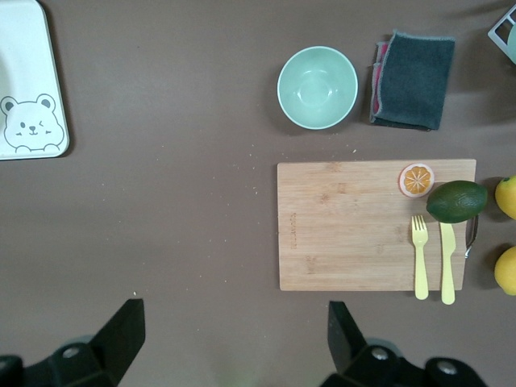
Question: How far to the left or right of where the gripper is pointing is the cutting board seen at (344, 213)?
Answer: Just about 0.162 m to the right.

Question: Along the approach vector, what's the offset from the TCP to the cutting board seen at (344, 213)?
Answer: Roughly 0.379 m.

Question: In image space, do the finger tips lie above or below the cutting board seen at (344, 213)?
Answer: In the image, the finger tips are below the cutting board seen at (344, 213).

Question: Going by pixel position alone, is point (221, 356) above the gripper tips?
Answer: No.

